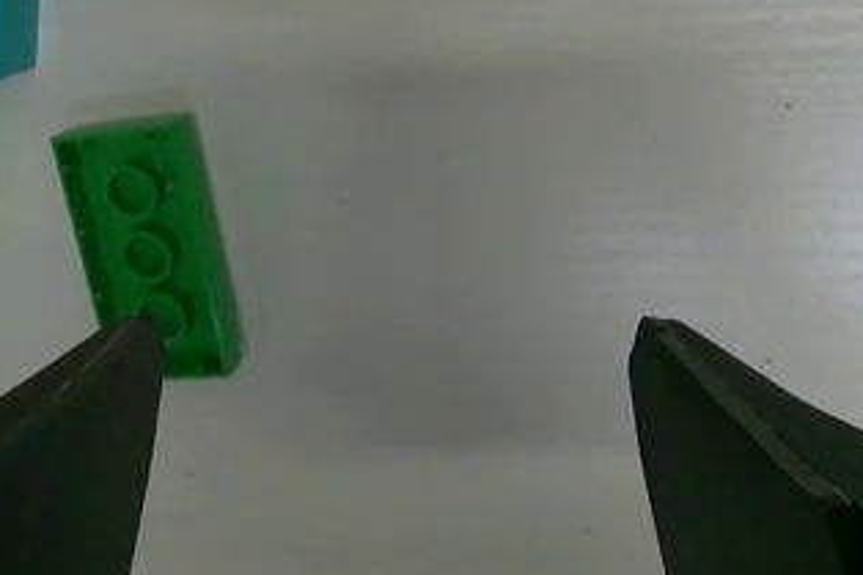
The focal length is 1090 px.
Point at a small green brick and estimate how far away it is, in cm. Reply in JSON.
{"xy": [133, 177], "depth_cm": 25.3}
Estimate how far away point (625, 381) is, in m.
0.254
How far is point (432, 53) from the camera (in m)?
0.238
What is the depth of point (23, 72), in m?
0.258
